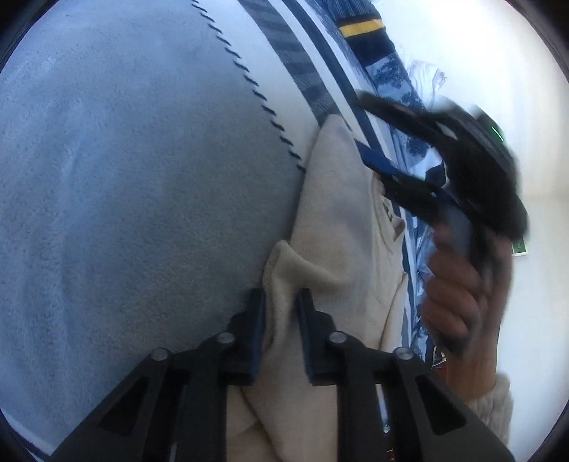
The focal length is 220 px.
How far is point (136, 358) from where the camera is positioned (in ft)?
0.212

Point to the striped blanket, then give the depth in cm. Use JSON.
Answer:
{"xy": [124, 177], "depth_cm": 6.8}

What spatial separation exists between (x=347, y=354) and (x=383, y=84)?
780 millimetres

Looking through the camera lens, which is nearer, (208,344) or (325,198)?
(208,344)

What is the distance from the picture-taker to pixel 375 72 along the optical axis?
50.4 cm

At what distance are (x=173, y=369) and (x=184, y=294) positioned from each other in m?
0.035

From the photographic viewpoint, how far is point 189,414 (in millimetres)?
42

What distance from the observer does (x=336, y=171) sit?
0.165 metres

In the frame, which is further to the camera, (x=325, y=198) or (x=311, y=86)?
(x=311, y=86)

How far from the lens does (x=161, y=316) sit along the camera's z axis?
77 mm

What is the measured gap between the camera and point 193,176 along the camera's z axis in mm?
95

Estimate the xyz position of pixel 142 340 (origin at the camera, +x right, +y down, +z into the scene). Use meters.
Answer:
(-0.057, 0.042, 0.068)

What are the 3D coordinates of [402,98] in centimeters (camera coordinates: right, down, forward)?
(42.0, -48.5, 56.2)

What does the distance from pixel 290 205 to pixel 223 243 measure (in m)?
0.062

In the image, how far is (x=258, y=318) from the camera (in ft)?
0.308

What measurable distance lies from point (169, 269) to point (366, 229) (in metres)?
0.156

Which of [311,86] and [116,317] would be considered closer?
[116,317]

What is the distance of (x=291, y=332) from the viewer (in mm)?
116
